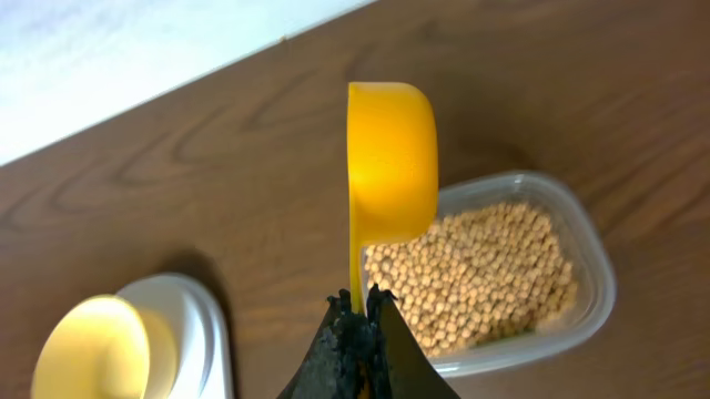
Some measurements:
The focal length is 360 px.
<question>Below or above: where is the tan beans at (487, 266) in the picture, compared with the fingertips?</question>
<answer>Above</answer>
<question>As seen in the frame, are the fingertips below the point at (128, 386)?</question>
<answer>No</answer>
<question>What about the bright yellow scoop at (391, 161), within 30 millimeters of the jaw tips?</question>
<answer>No</answer>
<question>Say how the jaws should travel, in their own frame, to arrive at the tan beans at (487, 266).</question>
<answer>Right: 100 millimeters, down: 86 millimeters, forward: 150 millimeters</answer>
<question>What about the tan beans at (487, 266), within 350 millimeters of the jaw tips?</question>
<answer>Yes</answer>
